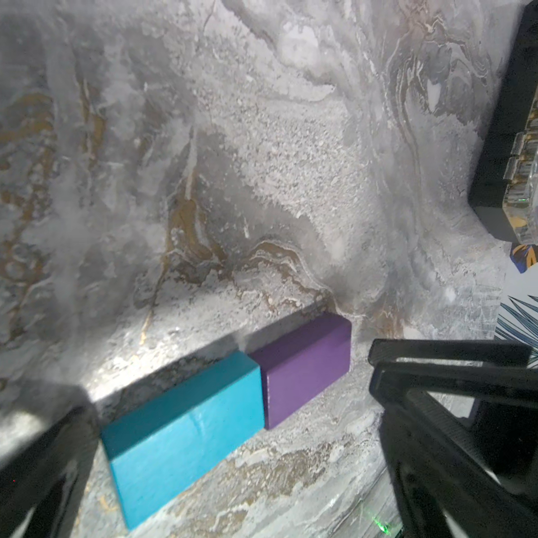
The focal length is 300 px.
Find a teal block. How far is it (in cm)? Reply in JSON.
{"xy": [168, 441], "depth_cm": 9.9}
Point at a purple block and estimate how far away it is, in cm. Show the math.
Pixel: (303, 361)
Opposite edges: (286, 334), (318, 393)
Apparent size = √((318 − 286)² + (393 − 334)²) = 67 px
True size ≈ 3.2 cm
Distance from the camera = focal length × true size ÷ apparent size = 300 × 3.2 ÷ 67 = 14.3 cm
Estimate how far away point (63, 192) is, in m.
0.083
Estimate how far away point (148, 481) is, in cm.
9.7
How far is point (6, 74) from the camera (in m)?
0.071
